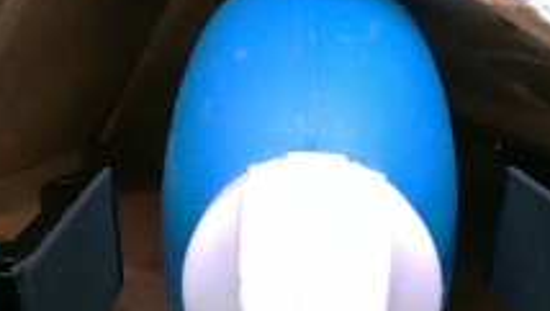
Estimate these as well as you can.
### Can you tell me which is farther away, the spot at (91, 60) or the spot at (140, 88)?
The spot at (140, 88)

### Depth of the spot at (445, 194) from the viewer?
0.080 m

### How far do you reckon the spot at (376, 119) is from the spot at (548, 222)?
0.031 m

### Identify the one closer to the camera: the spot at (163, 119) or the spot at (548, 222).
The spot at (548, 222)

### how far away is the spot at (376, 119) from the camera in this shot
0.088 m

